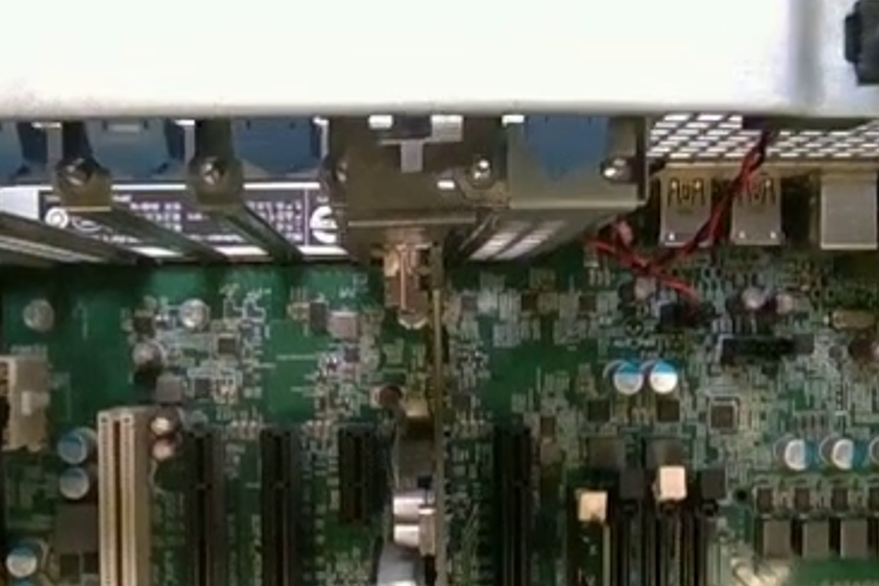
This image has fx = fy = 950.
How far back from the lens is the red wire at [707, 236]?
23.8 centimetres
